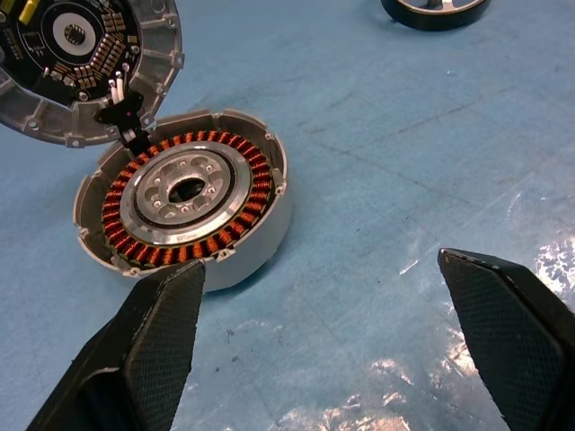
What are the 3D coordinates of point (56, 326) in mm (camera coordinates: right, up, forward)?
(-101, -47, 150)

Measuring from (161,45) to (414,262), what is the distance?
0.158 metres

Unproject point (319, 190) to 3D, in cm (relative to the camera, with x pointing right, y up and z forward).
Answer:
(1.7, 1.4, 18.9)

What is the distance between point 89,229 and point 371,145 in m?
0.154

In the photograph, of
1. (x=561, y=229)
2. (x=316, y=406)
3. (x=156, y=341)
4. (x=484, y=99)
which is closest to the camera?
(x=156, y=341)

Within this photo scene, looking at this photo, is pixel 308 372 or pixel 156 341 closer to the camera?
pixel 156 341

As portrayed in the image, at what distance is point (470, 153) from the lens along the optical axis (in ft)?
0.618

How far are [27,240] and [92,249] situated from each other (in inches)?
2.25

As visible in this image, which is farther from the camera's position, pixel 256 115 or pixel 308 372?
pixel 256 115

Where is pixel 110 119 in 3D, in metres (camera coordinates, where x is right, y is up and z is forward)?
(-0.087, 0.048, 0.169)

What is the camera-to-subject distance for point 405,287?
0.151m

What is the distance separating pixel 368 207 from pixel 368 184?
0.62 inches

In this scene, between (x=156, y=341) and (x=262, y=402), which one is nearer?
(x=156, y=341)

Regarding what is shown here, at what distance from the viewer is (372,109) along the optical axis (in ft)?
0.729

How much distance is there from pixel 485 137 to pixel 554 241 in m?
0.069

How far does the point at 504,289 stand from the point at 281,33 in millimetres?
282

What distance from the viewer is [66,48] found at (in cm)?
15.2

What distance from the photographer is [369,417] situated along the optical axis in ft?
0.407

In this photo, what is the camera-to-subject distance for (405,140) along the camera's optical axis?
20.2cm

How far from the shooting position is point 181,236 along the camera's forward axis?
149mm

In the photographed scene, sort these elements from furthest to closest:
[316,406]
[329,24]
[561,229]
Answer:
1. [329,24]
2. [561,229]
3. [316,406]

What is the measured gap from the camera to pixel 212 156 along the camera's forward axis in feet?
0.558

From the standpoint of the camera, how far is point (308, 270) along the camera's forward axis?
16.2 centimetres
